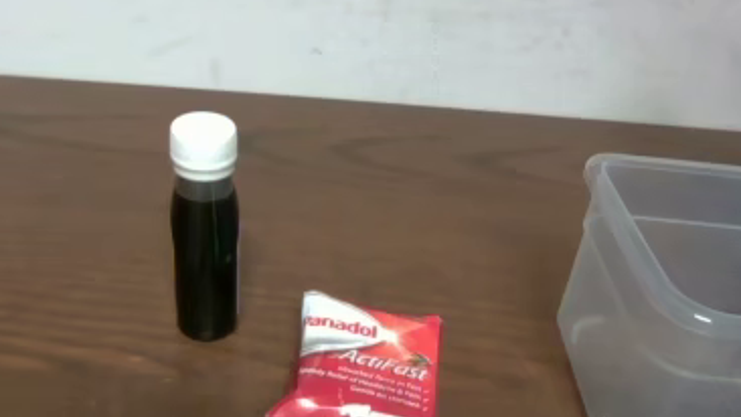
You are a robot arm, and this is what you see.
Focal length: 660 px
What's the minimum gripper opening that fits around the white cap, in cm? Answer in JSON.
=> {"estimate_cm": 2.8}
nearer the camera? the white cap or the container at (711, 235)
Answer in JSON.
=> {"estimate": "white cap"}
